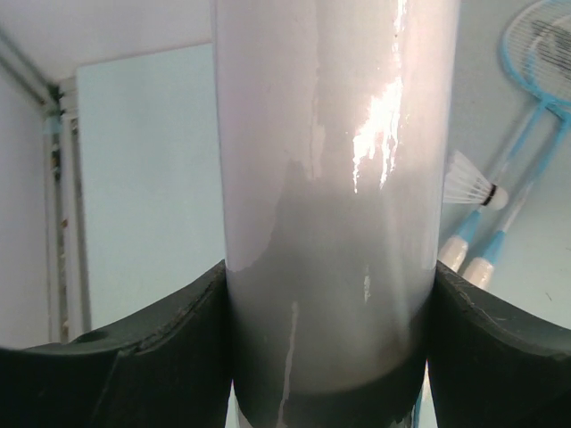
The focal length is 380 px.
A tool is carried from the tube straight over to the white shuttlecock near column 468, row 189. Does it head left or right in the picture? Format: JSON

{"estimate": "right"}

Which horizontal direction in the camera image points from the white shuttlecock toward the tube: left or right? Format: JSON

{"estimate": "left"}

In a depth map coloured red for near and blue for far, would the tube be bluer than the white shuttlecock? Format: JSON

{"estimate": "no"}

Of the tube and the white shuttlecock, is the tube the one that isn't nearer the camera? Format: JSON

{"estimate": "no"}

